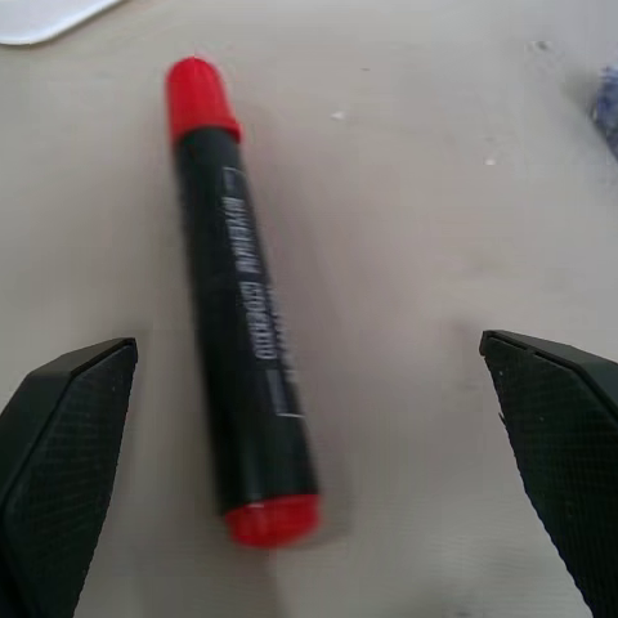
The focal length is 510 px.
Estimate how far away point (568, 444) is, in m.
0.073
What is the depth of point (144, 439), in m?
0.103
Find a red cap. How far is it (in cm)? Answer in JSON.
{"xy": [197, 103], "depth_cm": 12.6}
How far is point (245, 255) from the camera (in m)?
0.107
